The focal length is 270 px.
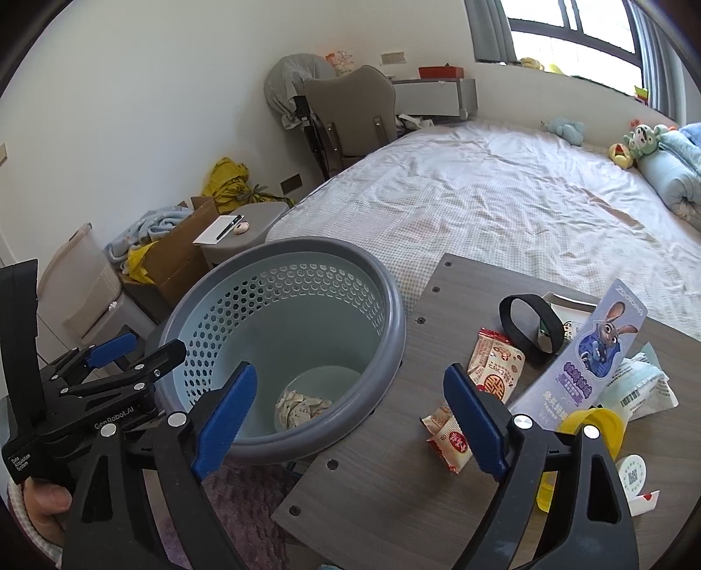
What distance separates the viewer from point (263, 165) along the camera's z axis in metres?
1.385

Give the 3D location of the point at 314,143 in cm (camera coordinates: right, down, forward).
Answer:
(-21.1, -86.2, 136.8)

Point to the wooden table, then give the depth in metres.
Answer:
(373, 482), 0.150 metres

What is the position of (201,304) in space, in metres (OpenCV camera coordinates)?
(-0.191, 0.013, 0.308)

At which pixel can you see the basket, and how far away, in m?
[394,324], 0.217 m

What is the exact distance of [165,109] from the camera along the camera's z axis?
32.17 inches

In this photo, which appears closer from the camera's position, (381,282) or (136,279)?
(381,282)

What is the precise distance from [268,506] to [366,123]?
140.6 centimetres

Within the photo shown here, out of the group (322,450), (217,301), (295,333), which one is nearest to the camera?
(322,450)

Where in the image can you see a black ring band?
[530, 329]

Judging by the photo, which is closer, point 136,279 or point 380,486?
point 380,486

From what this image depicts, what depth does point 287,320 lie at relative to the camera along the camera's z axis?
1.326 feet

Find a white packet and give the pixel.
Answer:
[640, 386]

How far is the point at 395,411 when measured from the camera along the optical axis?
18.7cm

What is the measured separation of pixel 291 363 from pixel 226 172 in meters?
1.121

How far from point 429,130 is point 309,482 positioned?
1370 mm

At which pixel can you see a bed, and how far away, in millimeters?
(482, 197), 561 millimeters

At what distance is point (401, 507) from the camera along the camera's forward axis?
13.4 centimetres

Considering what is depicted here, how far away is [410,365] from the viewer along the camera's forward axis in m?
0.212

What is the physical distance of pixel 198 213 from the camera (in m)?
0.896

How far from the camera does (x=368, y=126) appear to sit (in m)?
1.119

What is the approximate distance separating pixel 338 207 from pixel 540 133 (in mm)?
1249

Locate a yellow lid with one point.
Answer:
[613,427]
